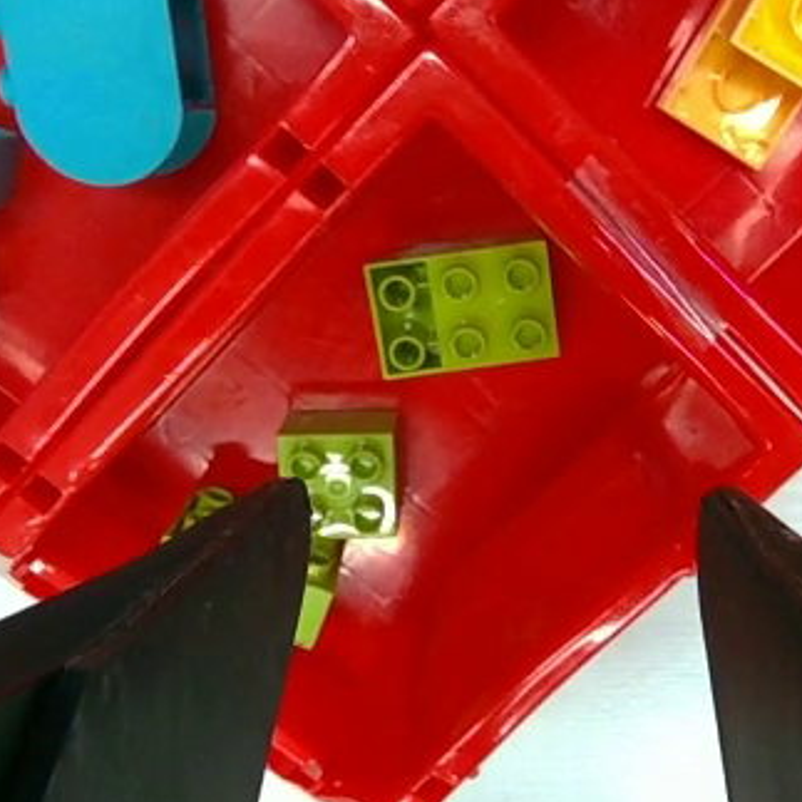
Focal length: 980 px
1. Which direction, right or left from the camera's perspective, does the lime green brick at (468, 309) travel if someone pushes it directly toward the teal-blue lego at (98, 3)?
left
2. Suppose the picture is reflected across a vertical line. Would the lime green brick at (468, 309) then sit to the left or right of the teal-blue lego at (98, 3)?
left
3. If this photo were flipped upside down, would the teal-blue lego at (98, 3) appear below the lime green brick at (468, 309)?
yes
